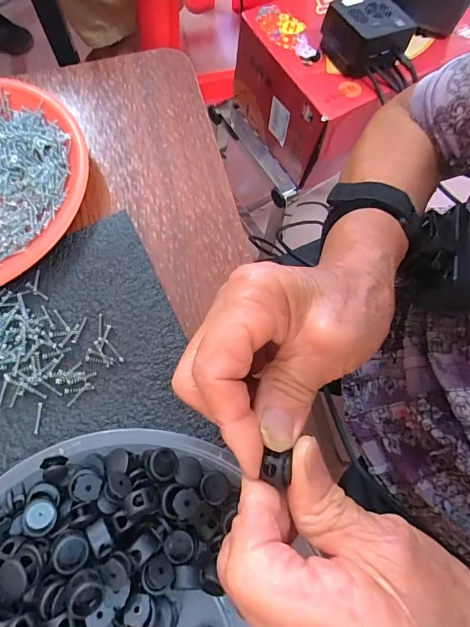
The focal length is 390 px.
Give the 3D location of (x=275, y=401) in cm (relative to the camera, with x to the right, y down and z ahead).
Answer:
(1.7, 3.7, 17.5)

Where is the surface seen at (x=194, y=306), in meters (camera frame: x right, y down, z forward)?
(-0.032, -0.006, 0.299)

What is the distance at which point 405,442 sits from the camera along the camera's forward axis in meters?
0.33

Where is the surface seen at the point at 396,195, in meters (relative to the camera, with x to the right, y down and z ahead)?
(0.099, -0.074, 0.244)

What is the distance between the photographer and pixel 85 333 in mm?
273

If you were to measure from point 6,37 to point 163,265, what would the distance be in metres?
1.19

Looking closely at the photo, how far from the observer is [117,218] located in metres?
0.30

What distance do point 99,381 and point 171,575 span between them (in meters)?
0.12

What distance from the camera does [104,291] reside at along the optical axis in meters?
0.28

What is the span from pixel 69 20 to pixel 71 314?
0.73 metres

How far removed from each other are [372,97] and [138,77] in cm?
27.1

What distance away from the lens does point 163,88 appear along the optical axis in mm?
353

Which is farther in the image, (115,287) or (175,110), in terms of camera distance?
(175,110)

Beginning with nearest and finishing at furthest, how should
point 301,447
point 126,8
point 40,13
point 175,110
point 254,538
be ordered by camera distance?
point 254,538 < point 301,447 < point 175,110 < point 40,13 < point 126,8

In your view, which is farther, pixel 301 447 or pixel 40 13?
pixel 40 13

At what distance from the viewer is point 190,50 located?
989mm

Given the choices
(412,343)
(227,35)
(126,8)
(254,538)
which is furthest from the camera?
(227,35)

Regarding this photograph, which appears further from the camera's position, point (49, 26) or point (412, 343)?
point (49, 26)

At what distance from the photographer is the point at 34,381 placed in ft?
0.85

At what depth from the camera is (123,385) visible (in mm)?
267

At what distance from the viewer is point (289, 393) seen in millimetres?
175

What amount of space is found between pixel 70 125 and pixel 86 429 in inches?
9.32

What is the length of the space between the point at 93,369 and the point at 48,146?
182 mm
